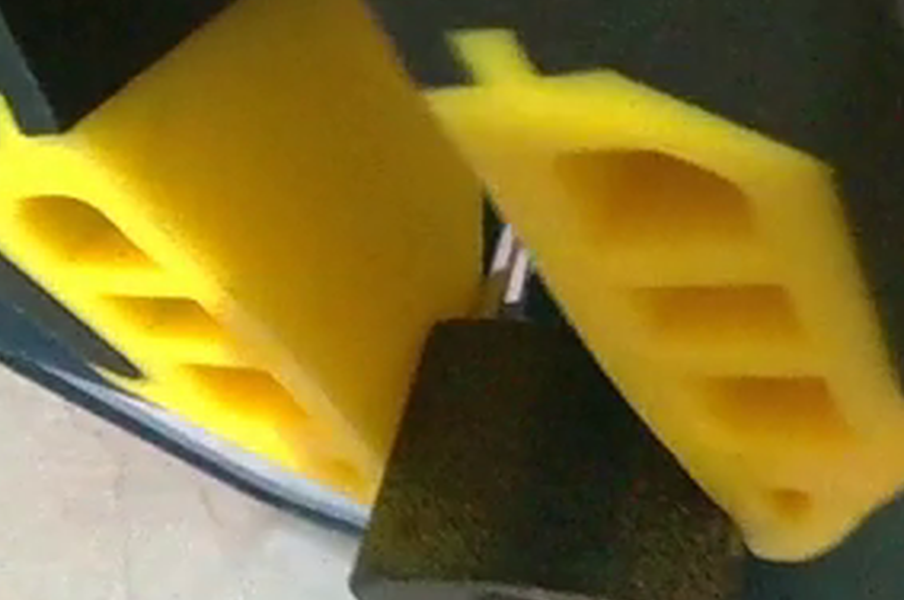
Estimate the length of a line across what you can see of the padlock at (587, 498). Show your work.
True size ≈ 3.0 cm
Endpoints: (394, 454), (736, 533)
Apparent size = √((736 - 394)² + (533 - 454)²) = 351 px
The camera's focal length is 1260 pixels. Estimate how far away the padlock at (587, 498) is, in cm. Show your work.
Depth = focal length · true size / apparent size = 1260 · 3.0 / 351 = 10.8 cm
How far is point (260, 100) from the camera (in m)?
0.098
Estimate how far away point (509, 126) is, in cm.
6.4
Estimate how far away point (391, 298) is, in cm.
11.4
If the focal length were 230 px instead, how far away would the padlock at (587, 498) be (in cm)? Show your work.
Depth = focal length · true size / apparent size = 230 · 3.0 / 351 = 2.0 cm
